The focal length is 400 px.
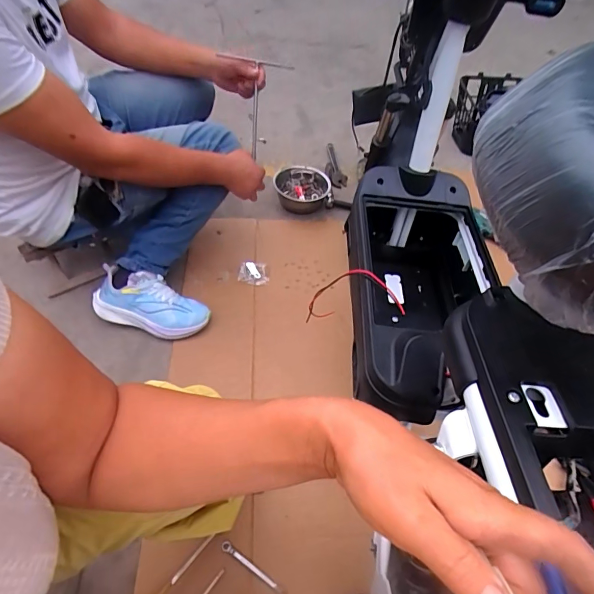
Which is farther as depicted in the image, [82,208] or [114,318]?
[114,318]

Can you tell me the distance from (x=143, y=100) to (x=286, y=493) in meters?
0.990

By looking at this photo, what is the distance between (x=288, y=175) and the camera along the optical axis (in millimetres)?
1340

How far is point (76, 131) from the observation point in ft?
2.271

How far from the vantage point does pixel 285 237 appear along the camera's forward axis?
1244mm

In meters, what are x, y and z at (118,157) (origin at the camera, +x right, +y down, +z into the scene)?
(-0.330, -0.258, 0.755)

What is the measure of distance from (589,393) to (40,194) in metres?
0.915

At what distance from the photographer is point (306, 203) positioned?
1.271 meters

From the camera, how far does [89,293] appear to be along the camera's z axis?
1.003 metres

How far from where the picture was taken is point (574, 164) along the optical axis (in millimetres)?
216

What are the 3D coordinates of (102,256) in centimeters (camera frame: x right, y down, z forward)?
(-51.5, -10.8, 107.8)

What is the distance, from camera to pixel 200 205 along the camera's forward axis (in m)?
0.943

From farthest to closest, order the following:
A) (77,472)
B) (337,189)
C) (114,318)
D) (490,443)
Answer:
1. (337,189)
2. (114,318)
3. (490,443)
4. (77,472)

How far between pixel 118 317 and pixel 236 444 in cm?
82.0

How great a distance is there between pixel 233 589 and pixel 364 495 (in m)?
0.662

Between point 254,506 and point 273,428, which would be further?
point 254,506

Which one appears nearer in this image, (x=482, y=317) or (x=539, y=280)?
(x=539, y=280)

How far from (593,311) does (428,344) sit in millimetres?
313

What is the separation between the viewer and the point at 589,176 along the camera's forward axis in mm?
207

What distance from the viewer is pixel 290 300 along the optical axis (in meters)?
1.079

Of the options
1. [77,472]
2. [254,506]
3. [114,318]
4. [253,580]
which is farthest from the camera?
[114,318]

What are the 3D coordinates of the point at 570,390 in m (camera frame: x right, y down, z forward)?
(0.226, 0.077, 0.330)

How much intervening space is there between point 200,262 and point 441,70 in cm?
73.9
